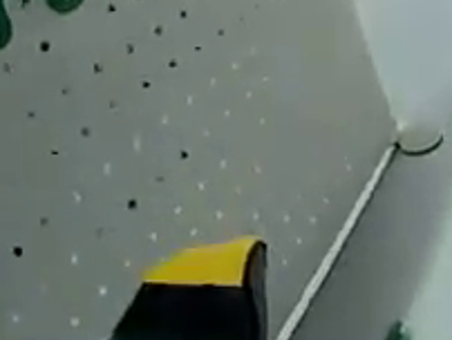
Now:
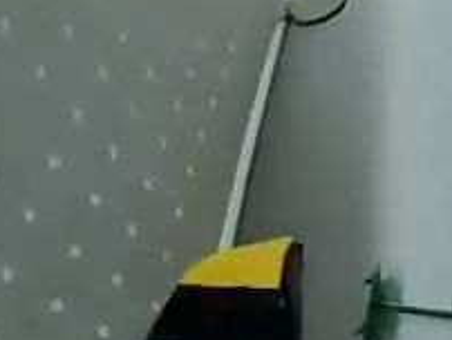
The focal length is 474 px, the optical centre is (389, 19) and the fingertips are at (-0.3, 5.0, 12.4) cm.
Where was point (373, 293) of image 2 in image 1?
[390, 335]
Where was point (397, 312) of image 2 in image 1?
out of view
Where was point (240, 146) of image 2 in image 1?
[333, 240]
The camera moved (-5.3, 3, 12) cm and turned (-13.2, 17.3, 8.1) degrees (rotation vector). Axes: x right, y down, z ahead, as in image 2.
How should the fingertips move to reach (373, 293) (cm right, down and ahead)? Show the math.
Match in image 1: (390, 335)
Lens distortion: too large to triangulate
Depth ~ 18.6 cm
Right of the camera ~ -0.7 cm
Down from the camera ~ 12.2 cm
From the fingertips = (right, down, depth) - fingertips = (-0.7, 12.2, 18.6) - (-0.3, 5.0, 12.4) = (-0.4, 7.2, 6.2) cm
Is that point where the fingertips would close? no
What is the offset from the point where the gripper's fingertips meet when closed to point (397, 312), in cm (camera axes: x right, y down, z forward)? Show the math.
Match in image 1: out of view, so can't triangulate
Depth ~ 18.8 cm
Right of the camera ~ 0.4 cm
Down from the camera ~ 13.4 cm
From the fingertips = (right, down, depth) - fingertips = (0.4, 13.4, 18.8) - (-0.3, 5.0, 12.4) = (0.7, 8.4, 6.4) cm
Is that point where the fingertips would close? no
